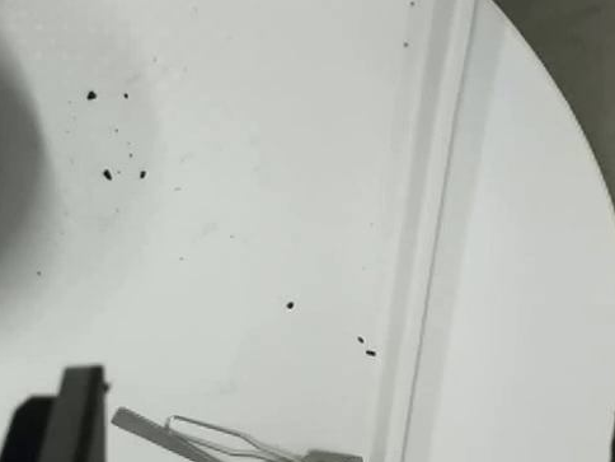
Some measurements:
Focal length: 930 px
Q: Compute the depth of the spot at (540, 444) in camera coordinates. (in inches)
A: 27.4 inches
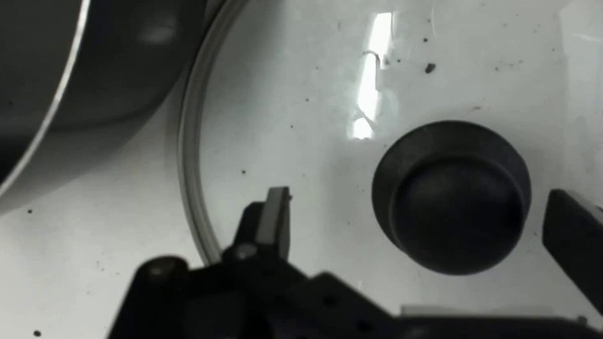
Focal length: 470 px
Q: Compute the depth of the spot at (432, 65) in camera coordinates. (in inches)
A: 7.7 inches
